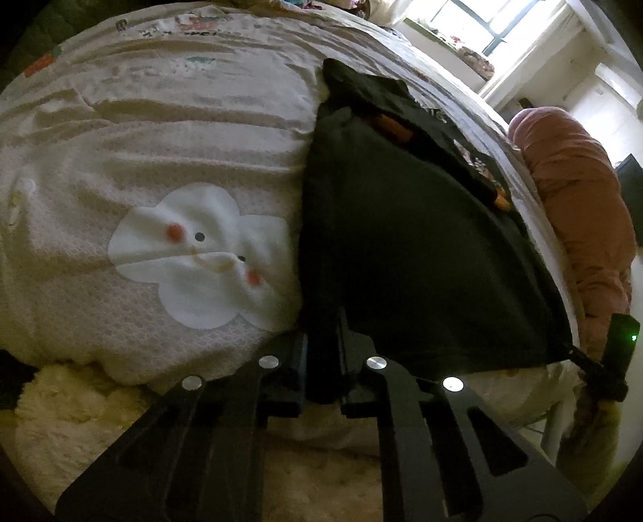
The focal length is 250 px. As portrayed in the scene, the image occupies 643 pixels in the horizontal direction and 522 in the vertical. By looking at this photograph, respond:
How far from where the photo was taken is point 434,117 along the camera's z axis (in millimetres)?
372

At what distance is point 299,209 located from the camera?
5.64 inches

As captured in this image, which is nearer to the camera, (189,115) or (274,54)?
(189,115)

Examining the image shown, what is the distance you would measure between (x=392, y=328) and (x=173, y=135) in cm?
18.1

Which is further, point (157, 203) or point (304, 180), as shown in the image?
point (304, 180)

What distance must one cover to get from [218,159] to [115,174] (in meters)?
0.07

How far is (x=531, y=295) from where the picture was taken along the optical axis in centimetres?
20.7

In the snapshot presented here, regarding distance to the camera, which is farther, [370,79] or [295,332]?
[370,79]

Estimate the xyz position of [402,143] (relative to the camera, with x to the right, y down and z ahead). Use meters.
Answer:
(0.091, -0.127, 0.248)

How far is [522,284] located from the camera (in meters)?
0.21

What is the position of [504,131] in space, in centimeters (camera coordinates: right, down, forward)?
(95.6, -65.0, 90.2)

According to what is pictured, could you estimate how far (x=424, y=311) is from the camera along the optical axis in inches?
5.60

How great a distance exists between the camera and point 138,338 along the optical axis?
7.9 cm

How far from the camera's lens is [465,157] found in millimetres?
320

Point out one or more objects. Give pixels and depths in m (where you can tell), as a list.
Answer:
- fluffy cream rug (80, 409)
- white bed blanket (160, 133): 0.122 m
- pink quilt (579, 200)
- small black garment (409, 240): 0.156 m

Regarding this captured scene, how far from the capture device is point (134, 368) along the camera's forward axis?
2.91 inches

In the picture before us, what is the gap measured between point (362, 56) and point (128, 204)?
1.819ft

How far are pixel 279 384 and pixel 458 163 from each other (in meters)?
0.31
